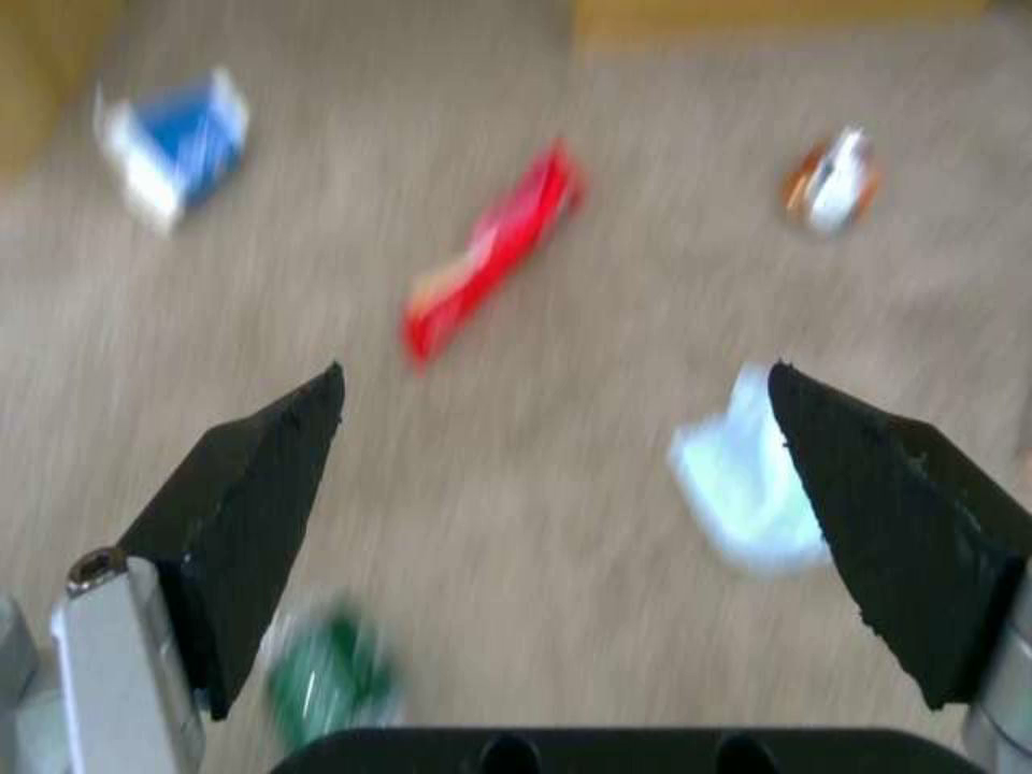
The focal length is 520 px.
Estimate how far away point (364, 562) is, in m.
0.393
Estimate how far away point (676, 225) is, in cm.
55.3
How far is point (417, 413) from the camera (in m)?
0.452
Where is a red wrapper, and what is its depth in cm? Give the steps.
Position in the image: (449, 294)
Edges: (471, 235), (508, 271)
Size in the image = √((508 − 471)² + (271 − 235)²) = 52 px
Actual size ≈ 4.7 cm
Depth = focal length × actual size / size in the image = 520 × 4.7 / 52 = 47.0 cm
